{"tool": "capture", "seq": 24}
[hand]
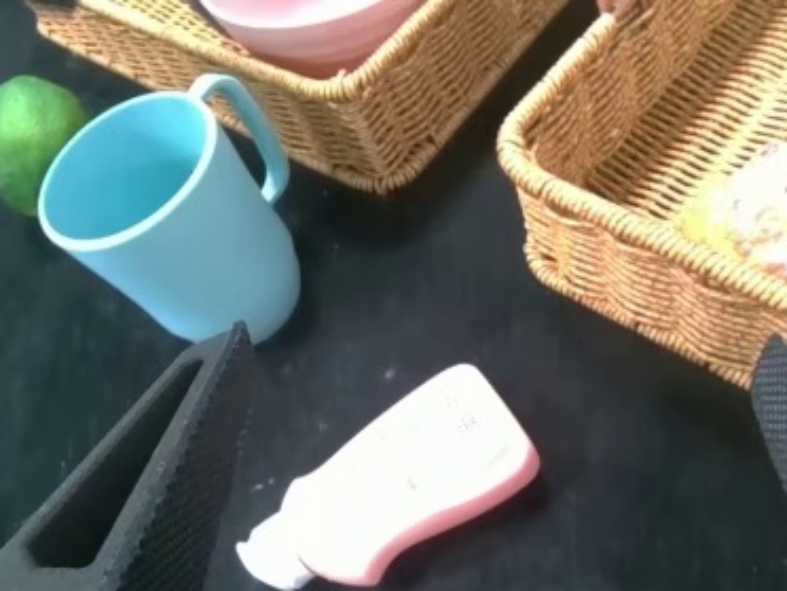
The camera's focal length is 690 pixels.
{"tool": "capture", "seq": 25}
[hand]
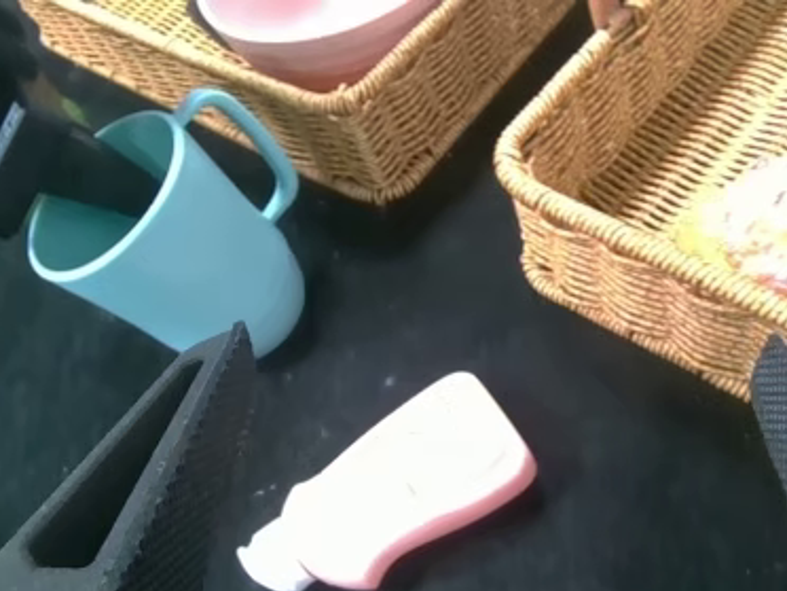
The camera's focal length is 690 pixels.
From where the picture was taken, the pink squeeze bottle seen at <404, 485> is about 25.5 cm away.
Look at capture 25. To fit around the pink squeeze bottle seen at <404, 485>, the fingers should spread 4.6 cm.
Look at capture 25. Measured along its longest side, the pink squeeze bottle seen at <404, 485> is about 11.3 cm.
